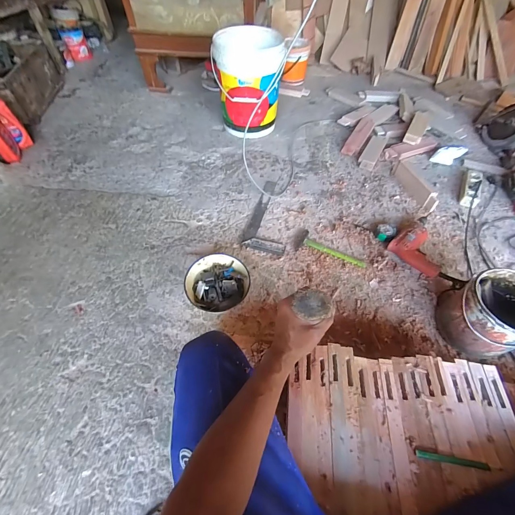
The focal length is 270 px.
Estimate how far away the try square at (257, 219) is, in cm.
103.0
